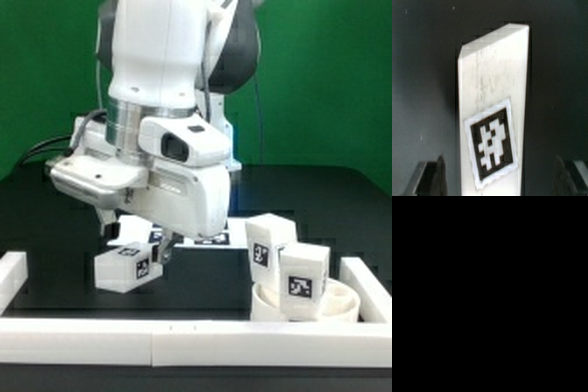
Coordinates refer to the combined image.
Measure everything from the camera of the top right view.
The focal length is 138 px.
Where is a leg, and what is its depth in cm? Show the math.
Position in the image: (493, 87)
Edges: (459, 108), (524, 111)
Size in the image = sqrt((524 - 459)^2 + (111 - 108)^2) = 65 px
Actual size: about 3.4 cm
Depth = focal length * actual size / size in the image = 138 * 3.4 / 65 = 7.2 cm
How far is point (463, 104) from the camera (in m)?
0.07
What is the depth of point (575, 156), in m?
0.13
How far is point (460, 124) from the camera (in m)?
0.07
